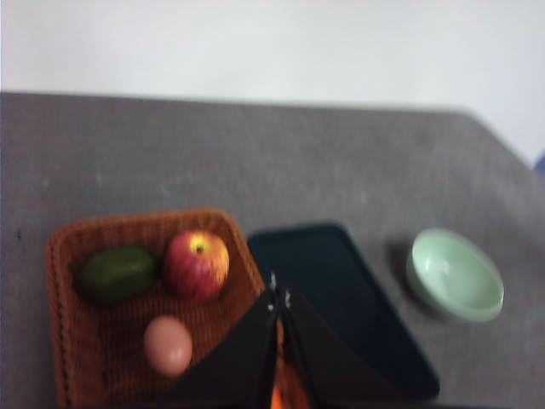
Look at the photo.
camera depth of pixel (x=39, y=51):
58.0 cm
pixel (x=361, y=223) camera range:
64.1 cm
depth reading for pixel (x=125, y=233):
43.4 cm
real distance pixel (x=361, y=223) to pixel (x=96, y=315):
41.0 cm
pixel (x=467, y=144) distance from viewpoint:
96.7 cm
pixel (x=155, y=389) distance from lens:
37.3 cm
